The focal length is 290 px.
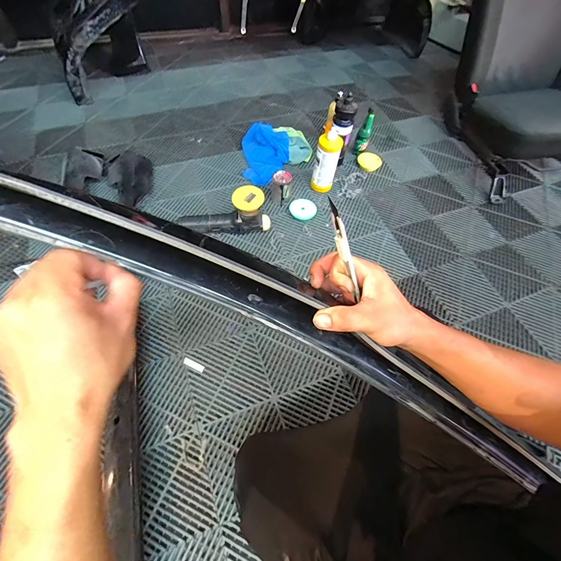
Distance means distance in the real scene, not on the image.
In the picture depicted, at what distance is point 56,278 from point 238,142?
3.980 feet

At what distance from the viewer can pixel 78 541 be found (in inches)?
7.09

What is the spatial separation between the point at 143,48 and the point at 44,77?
1.844 ft

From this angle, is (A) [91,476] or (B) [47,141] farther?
(B) [47,141]

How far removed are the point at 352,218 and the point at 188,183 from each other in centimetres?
63.6

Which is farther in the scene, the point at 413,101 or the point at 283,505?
the point at 413,101

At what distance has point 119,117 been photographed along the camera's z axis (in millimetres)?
1298

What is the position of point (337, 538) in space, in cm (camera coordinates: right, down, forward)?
(7.9, 36.1, 40.6)

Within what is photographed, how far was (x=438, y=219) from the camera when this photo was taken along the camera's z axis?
1.084m

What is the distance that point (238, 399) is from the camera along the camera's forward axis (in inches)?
29.13

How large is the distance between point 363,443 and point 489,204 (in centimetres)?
108.0

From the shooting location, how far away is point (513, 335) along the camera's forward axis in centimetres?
86.1

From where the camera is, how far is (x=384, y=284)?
1.003ft

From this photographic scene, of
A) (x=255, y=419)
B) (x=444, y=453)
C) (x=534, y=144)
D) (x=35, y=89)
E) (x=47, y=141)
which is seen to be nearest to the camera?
(x=444, y=453)

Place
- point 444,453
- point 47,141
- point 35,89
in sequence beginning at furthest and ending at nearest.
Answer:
1. point 35,89
2. point 47,141
3. point 444,453

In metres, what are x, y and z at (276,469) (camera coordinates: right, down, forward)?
(-0.007, 0.323, 0.496)

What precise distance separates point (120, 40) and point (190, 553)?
1923 millimetres

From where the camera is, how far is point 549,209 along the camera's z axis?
3.657 ft

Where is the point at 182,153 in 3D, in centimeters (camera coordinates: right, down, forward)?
(-41.1, -53.2, 121.4)

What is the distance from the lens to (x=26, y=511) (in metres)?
0.174

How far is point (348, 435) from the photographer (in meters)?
0.496

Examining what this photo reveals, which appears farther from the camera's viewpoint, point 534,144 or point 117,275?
point 534,144

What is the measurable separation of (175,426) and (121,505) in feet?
0.556
